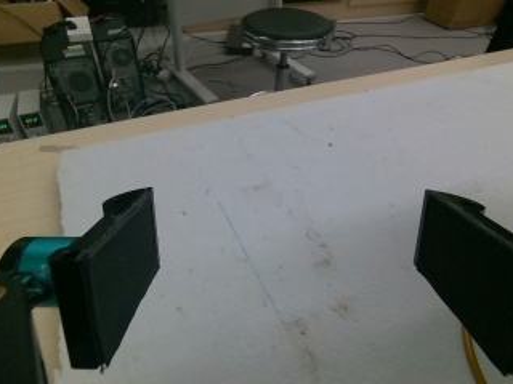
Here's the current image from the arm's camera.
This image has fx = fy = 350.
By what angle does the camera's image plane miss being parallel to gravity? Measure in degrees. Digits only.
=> 43
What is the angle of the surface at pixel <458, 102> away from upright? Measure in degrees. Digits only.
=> 90
